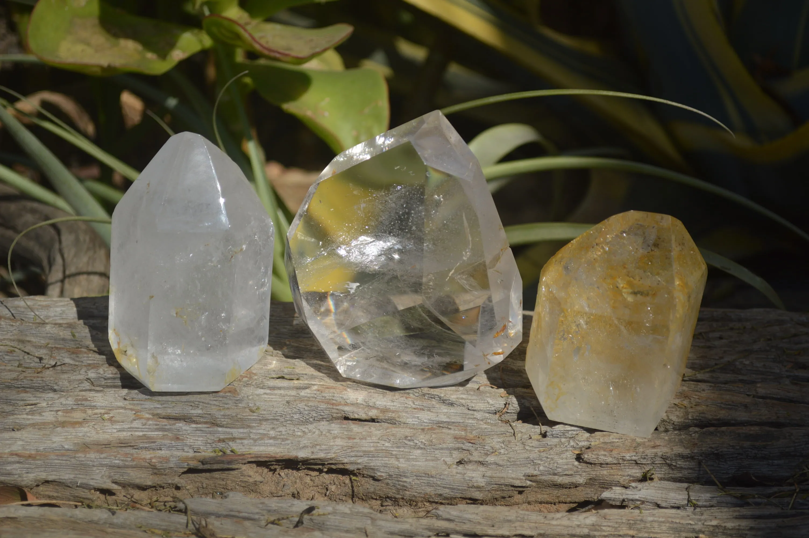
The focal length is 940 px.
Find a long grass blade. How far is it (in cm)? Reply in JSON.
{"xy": [572, 91], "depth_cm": 25.5}
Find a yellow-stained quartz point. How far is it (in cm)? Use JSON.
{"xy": [616, 323], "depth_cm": 22.1}
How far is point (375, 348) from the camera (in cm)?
24.4
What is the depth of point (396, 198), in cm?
23.6
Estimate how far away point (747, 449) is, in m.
0.231
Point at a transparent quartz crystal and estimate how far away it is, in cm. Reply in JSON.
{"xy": [405, 262], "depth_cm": 23.7}
